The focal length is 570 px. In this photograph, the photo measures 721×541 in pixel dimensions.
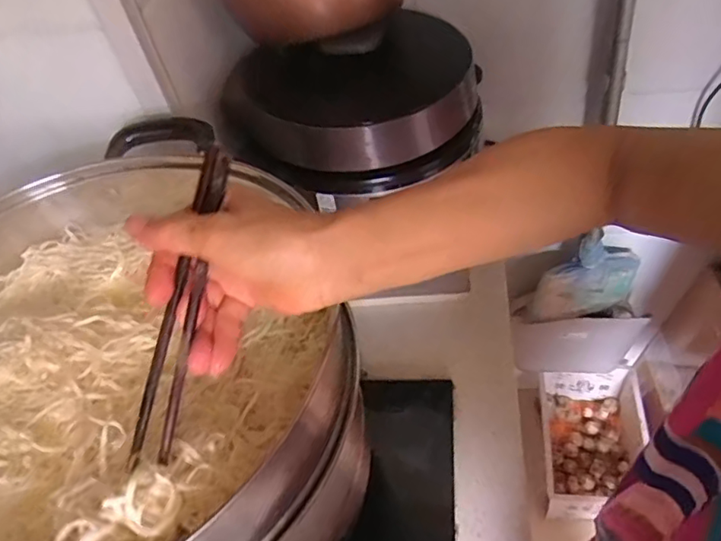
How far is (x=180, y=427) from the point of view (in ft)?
1.23

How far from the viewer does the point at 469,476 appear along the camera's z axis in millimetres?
618

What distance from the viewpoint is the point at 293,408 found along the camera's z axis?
1.307ft

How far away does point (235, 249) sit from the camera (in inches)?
11.65

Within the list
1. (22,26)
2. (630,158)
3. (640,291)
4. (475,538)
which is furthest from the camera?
(640,291)

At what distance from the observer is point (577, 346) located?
1.17 meters

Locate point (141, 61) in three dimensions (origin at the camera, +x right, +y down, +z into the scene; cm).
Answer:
(-19.6, -18.9, 52.7)

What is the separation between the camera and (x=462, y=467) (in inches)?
24.55

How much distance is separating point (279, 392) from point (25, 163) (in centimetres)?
42.2

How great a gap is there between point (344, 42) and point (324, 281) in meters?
0.40

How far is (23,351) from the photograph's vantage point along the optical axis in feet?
1.38

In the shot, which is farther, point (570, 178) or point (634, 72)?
point (634, 72)

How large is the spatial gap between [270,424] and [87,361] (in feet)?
0.47

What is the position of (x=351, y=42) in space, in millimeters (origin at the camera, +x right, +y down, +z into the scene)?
(-9, -249, 621)

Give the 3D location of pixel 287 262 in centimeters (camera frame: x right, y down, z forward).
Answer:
(-3.8, -0.4, 30.0)

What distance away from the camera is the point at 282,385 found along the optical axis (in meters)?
0.40

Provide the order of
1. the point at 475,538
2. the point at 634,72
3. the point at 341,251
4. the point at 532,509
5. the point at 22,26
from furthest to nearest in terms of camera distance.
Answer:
the point at 532,509 → the point at 634,72 → the point at 475,538 → the point at 22,26 → the point at 341,251

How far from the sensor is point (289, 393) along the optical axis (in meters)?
0.40

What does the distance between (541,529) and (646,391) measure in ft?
1.37

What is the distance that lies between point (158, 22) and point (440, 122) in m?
0.29

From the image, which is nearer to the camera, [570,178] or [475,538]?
[570,178]

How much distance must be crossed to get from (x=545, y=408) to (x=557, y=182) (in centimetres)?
119.6

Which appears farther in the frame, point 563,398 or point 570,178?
point 563,398
